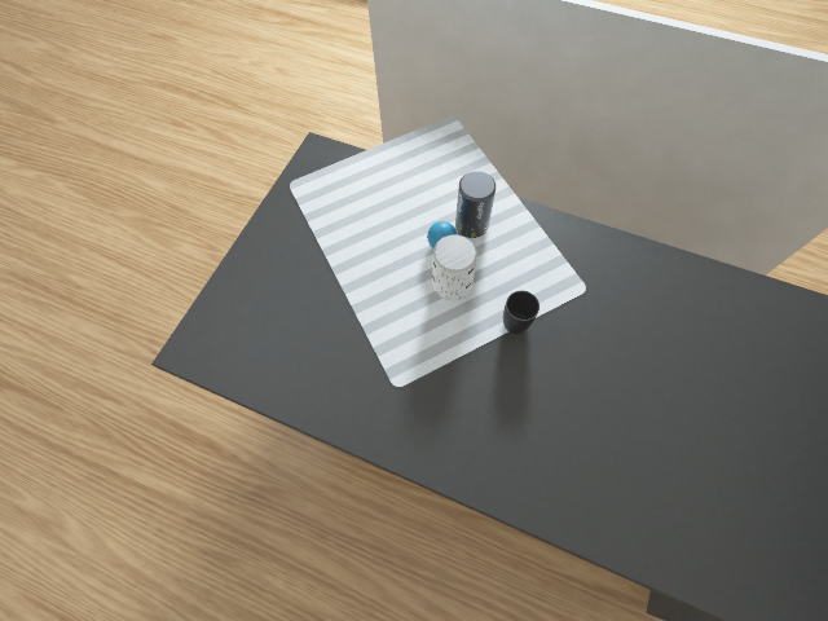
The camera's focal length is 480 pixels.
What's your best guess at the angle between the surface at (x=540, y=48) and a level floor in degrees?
90

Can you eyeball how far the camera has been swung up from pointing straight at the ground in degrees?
25

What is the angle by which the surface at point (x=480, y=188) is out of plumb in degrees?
90

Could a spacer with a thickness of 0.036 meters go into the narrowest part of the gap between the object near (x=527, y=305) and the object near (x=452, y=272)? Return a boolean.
True

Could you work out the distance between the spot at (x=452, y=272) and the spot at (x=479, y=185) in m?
0.172

